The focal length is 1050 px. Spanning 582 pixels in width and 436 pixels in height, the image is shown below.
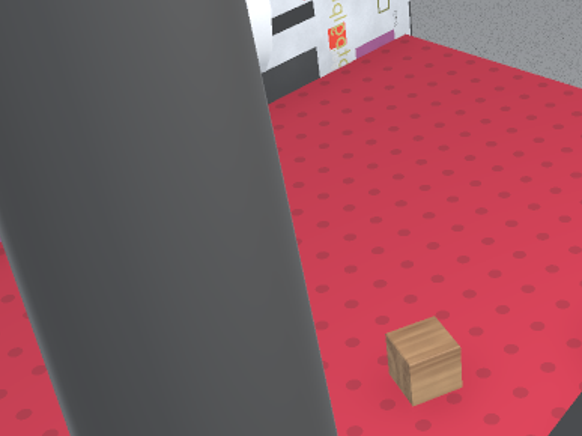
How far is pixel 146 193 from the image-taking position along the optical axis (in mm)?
274

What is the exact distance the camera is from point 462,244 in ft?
2.883

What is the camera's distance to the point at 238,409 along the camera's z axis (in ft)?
1.001

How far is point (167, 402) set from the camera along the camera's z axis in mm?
299

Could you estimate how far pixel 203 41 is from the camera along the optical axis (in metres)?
0.270

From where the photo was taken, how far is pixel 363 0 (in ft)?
3.882

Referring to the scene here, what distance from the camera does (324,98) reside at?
113.4cm
